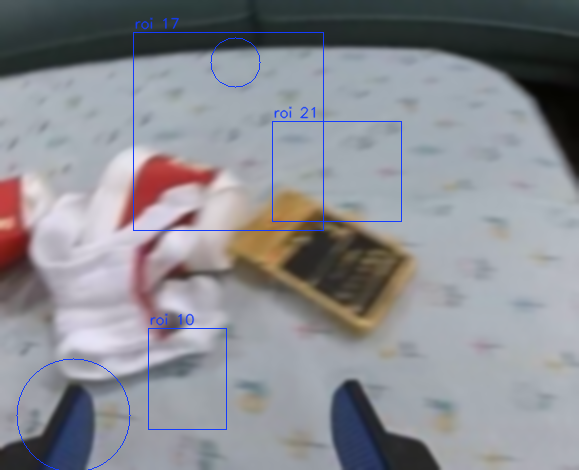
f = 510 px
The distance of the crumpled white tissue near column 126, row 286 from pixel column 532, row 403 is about 22 centimetres.
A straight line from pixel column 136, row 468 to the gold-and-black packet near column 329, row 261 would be 15 centimetres long.
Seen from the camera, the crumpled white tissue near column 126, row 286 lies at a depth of 25 centimetres.
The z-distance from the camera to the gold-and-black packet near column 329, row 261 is 28 centimetres.
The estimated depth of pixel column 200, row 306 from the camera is 25 centimetres.
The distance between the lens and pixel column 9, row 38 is 76 centimetres.
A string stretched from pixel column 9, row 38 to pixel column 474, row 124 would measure 79 centimetres.
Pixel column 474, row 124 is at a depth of 37 centimetres.
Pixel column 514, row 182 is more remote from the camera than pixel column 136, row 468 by 12 centimetres.
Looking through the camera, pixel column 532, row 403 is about 23 centimetres away.
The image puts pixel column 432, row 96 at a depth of 40 centimetres.
